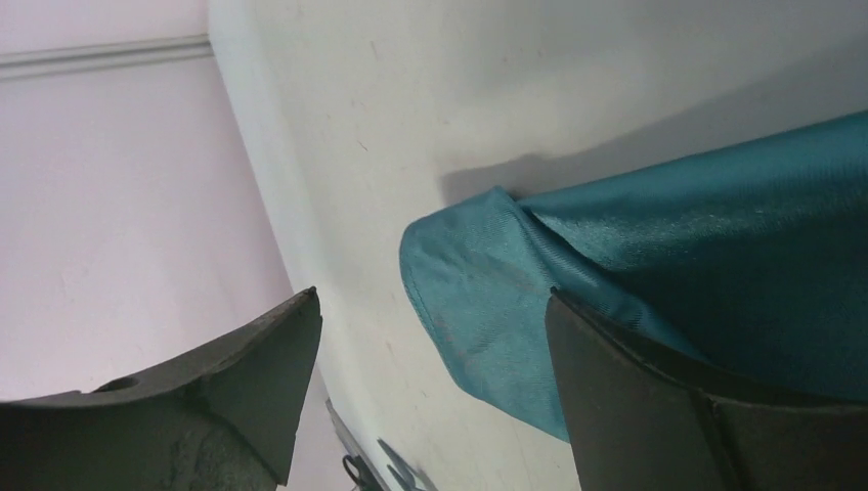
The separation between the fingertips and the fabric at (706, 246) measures 0.083 metres.
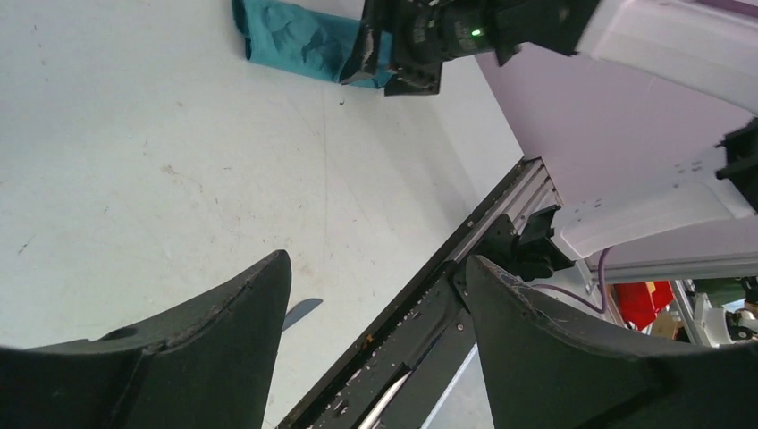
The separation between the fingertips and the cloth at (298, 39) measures 0.403 metres.
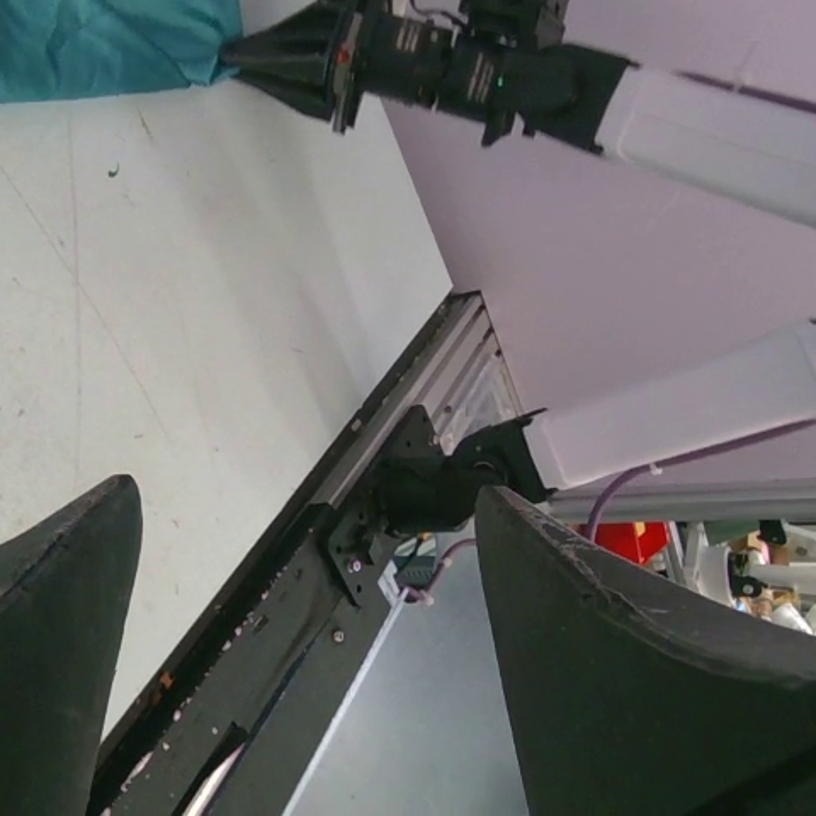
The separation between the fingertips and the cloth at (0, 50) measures 0.332 metres.
